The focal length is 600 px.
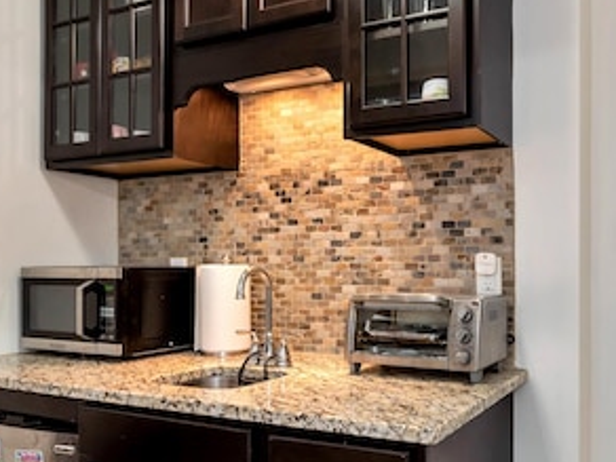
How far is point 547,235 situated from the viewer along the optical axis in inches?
67.2

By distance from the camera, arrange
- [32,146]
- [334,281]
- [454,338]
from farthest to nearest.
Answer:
[32,146] > [334,281] > [454,338]

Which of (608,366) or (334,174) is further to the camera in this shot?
(334,174)

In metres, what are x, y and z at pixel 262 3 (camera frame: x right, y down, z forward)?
(-0.12, -0.72, 2.01)

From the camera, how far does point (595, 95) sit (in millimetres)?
1793

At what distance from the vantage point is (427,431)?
3.97 feet

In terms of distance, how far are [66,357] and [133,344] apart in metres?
0.30

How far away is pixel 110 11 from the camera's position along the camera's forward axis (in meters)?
2.44

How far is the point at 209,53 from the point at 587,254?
1.45 metres

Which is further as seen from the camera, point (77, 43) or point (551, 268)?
point (77, 43)

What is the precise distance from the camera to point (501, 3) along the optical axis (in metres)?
1.72

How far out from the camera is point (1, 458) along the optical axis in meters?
2.05

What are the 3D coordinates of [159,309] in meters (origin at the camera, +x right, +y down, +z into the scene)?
(-0.52, 0.29, 2.37)

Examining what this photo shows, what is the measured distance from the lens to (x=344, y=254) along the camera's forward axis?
7.30 ft

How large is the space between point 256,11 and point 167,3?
413 mm

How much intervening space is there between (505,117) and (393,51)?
1.27ft

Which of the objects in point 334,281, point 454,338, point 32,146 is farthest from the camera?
point 32,146

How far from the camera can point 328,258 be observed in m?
2.27

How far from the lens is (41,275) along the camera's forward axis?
2464 millimetres

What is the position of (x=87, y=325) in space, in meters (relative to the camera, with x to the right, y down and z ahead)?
(-0.73, 0.34, 2.30)

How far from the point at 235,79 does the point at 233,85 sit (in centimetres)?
17

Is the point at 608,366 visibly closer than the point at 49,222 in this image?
Yes

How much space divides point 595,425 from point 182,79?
184 cm
